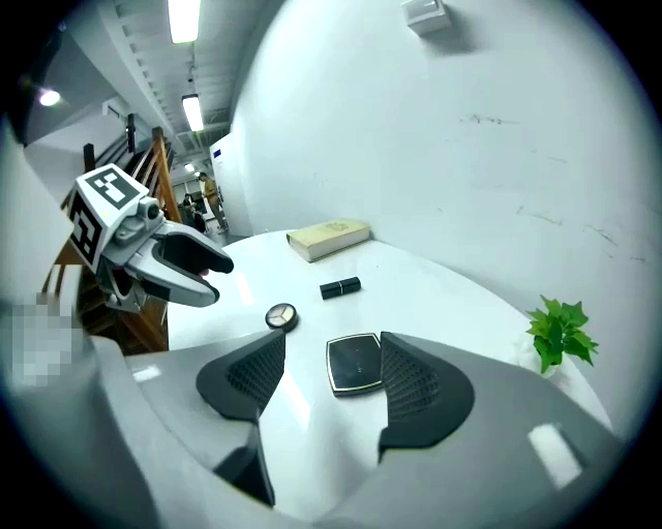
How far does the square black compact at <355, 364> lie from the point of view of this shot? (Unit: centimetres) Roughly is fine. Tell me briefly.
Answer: The depth is 15 cm.
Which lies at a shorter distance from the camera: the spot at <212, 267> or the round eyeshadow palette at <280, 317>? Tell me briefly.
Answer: Looks like the spot at <212, 267>.
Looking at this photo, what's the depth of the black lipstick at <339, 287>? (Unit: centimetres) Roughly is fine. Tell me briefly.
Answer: Roughly 27 cm from the viewpoint.
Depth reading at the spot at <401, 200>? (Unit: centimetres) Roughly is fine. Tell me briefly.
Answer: About 36 cm from the camera.
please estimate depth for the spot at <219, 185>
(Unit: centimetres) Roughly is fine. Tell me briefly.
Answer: Close to 273 cm.
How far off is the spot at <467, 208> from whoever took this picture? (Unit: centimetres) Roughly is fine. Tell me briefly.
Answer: Its depth is about 25 cm.
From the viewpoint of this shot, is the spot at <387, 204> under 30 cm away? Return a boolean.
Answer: False
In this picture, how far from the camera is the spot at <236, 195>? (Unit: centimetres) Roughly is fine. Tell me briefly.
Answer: 265 cm or so.
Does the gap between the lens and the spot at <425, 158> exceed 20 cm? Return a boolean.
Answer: True
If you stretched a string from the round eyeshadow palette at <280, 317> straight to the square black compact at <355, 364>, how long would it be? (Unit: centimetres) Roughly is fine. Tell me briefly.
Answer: Around 13 cm, point to point.
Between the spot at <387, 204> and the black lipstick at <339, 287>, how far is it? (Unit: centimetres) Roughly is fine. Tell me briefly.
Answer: Best guess: 28 cm.
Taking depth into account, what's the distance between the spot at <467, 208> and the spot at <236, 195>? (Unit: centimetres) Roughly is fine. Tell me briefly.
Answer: About 339 cm, straight-line.
